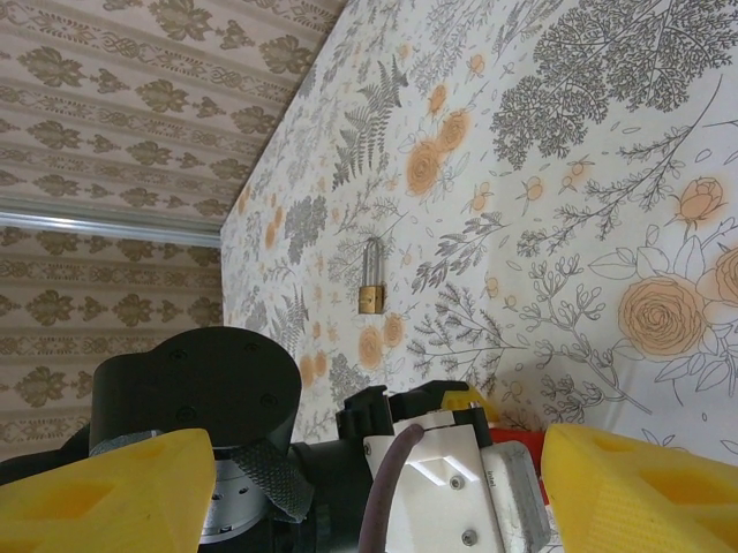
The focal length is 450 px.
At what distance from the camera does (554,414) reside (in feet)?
0.849

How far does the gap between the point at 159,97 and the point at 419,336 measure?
0.556m

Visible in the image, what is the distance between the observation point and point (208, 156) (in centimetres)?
80.0

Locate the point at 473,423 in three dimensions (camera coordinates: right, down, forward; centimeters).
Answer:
(4.2, 6.1, 18.5)

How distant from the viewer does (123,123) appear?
27.47 inches

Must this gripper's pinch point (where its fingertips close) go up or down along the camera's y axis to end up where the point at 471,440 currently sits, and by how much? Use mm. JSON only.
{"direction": "down", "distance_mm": 29}

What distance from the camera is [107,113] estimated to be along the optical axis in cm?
67.3

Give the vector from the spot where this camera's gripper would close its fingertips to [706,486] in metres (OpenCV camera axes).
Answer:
(0.050, -0.003, -0.025)

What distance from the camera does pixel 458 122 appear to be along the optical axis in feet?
1.131

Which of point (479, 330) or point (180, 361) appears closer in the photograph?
point (180, 361)

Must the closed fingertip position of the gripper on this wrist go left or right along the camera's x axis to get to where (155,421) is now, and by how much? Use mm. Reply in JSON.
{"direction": "left", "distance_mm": 69}

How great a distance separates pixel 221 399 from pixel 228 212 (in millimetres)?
884

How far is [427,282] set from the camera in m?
0.364

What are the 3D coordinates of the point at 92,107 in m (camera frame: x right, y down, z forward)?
(-0.414, -0.250, 0.660)

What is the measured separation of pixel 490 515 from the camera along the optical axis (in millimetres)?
170

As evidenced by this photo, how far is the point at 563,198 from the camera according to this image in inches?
10.37

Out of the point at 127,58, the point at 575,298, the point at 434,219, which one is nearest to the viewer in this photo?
the point at 575,298

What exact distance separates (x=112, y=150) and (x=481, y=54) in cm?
66.6

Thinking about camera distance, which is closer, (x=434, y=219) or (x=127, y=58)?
(x=434, y=219)

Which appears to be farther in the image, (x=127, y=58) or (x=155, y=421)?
(x=127, y=58)

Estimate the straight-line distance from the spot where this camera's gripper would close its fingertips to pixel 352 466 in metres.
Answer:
0.145

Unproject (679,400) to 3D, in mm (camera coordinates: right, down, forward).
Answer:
(141, 57, 204)

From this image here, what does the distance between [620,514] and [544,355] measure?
0.696ft

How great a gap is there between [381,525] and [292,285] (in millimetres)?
486

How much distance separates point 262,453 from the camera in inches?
5.76

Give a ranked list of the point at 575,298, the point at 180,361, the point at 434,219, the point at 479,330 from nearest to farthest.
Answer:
1. the point at 180,361
2. the point at 575,298
3. the point at 479,330
4. the point at 434,219
